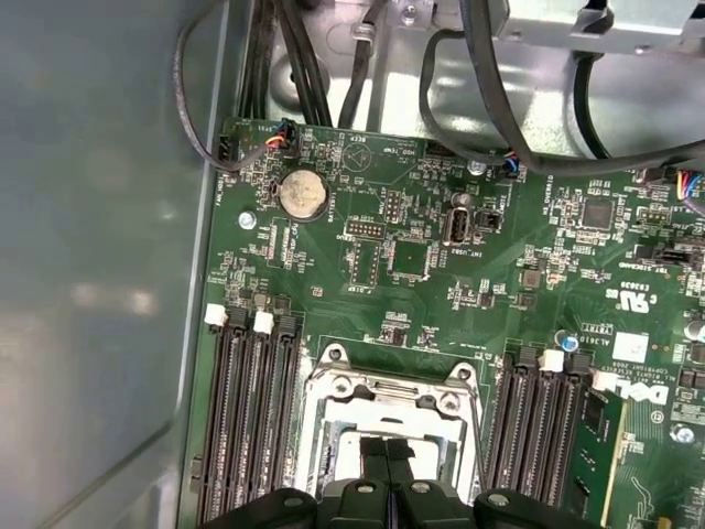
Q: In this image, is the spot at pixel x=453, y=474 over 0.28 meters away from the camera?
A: No
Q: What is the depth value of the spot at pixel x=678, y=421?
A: I'd say 18.1 centimeters.
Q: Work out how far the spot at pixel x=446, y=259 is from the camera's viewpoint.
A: It's roughly 18.5 centimeters from the lens.
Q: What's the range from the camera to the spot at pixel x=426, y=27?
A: Around 19.4 centimeters.
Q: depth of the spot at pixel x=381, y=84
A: The depth is 19.9 centimeters.
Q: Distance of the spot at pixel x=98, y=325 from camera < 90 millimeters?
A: No
